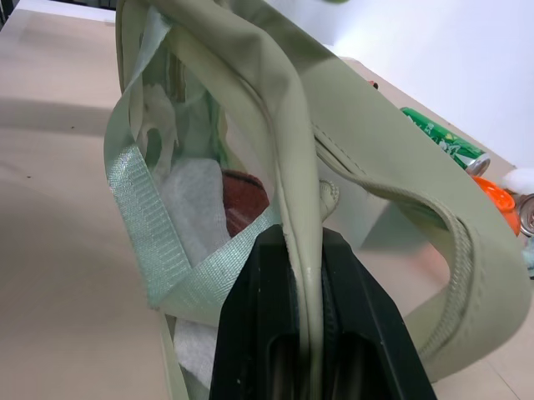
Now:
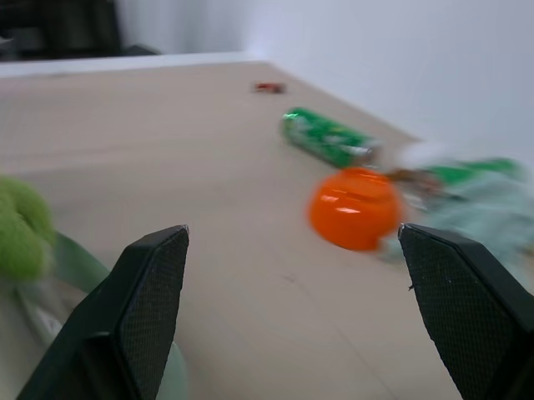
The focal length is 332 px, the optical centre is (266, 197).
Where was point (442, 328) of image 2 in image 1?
on the gripper
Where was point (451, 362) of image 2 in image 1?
on the gripper
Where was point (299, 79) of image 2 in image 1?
[390, 84]
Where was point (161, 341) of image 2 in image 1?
on the gripper
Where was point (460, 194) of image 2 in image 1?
out of view
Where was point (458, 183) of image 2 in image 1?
out of view
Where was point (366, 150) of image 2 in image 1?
[481, 163]
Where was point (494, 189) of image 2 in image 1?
out of view
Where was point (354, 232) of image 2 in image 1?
hidden
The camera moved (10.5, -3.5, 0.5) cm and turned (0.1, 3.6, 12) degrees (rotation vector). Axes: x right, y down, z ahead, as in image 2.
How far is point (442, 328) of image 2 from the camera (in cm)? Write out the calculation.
In image 1: it moves with the camera, so can't triangulate
Depth ≈ 7.9 cm
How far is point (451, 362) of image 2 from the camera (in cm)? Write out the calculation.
In image 1: it moves with the camera, so can't triangulate
Depth ≈ 7.6 cm
